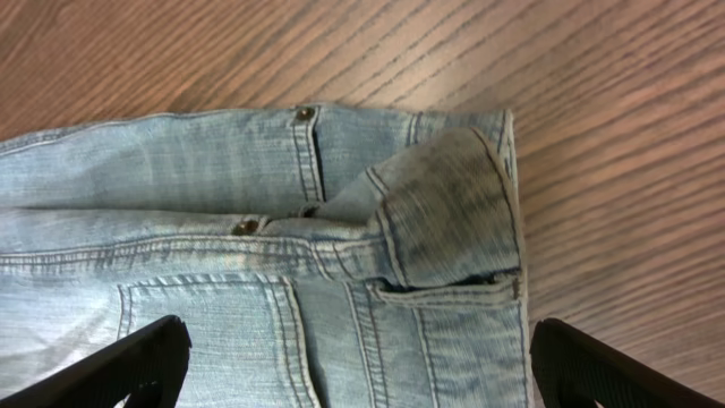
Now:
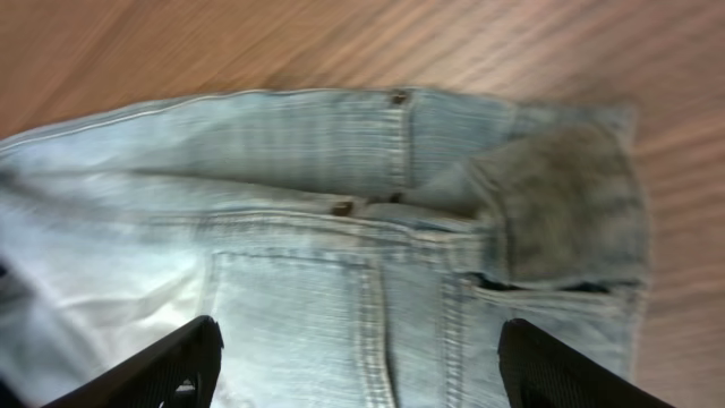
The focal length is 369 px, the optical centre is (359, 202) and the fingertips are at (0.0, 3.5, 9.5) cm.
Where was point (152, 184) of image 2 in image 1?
[48, 220]
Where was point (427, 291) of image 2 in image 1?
[341, 301]
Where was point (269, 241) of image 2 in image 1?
[174, 269]
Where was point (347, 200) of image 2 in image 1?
[248, 218]
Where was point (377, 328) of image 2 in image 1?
[299, 344]
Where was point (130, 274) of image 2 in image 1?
[31, 322]
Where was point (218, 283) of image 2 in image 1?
[133, 319]
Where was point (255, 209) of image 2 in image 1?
[157, 236]
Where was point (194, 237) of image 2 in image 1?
[96, 273]
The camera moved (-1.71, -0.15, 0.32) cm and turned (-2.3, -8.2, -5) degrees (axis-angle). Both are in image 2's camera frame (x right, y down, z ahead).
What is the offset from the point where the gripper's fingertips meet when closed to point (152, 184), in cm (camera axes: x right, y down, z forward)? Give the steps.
In image 1: (48, 220)
Lens distortion: small, but there's too little parallax to triangulate reliably
Depth ≈ 26.0 cm
Right of the camera = (x - centre x) * depth / focal length = (152 - 359) * 26.0 / 369 = -14.6 cm
Down from the camera = (y - centre y) * depth / focal length = (184 - 202) * 26.0 / 369 = -1.3 cm
From the fingertips = (right, down, depth) - fingertips = (-14.6, -1.3, 26.0) - (0.0, 3.5, 9.5) = (-14.6, -4.8, 16.5) cm
Would the fingertips close on that exact spot? no
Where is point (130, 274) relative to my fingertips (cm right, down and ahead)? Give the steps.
In image 1: (31, 322)
Lens distortion: small, but there's too little parallax to triangulate reliably
Depth ≈ 28.1 cm
Right of the camera ≈ -17.6 cm
Down from the camera ≈ 5.6 cm
From the fingertips = (right, down, depth) - fingertips = (-17.6, 5.6, 28.1) - (0.0, 3.5, 9.5) = (-17.6, 2.1, 18.6) cm
Would the fingertips close on that exact spot? no
